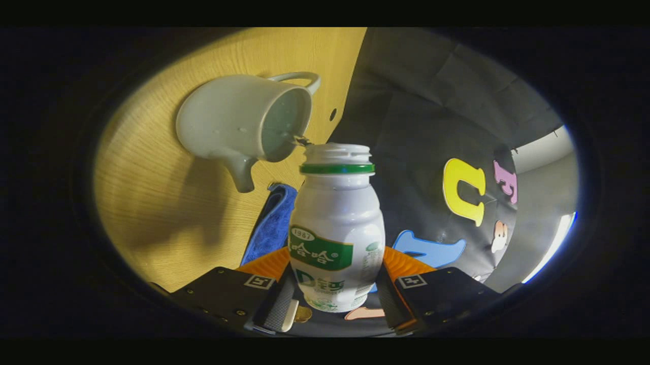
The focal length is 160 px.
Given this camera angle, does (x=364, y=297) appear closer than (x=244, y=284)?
No

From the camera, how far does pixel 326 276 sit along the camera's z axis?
0.08 metres

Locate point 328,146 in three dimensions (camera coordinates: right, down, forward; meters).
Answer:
(0.002, -0.029, 0.077)

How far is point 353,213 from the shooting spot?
0.08m

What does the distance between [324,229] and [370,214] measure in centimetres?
2.7

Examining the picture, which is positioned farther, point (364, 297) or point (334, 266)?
point (364, 297)

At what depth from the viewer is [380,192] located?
519 millimetres

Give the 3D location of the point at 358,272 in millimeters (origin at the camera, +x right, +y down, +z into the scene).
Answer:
(21, 57, 84)

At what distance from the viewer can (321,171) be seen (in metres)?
0.08

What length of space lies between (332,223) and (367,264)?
4.2cm

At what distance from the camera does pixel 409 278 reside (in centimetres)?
6.9

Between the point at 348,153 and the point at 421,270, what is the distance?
10.5 centimetres

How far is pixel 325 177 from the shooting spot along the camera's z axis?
0.259ft

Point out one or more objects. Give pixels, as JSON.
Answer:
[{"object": "blue cloth", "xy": [269, 225]}, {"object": "lidless teapot", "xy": [238, 124]}, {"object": "white plastic water bottle", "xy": [336, 228]}]

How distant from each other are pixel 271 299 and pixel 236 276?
2.7 centimetres

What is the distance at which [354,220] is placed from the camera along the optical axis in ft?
0.25

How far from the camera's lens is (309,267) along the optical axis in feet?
0.28
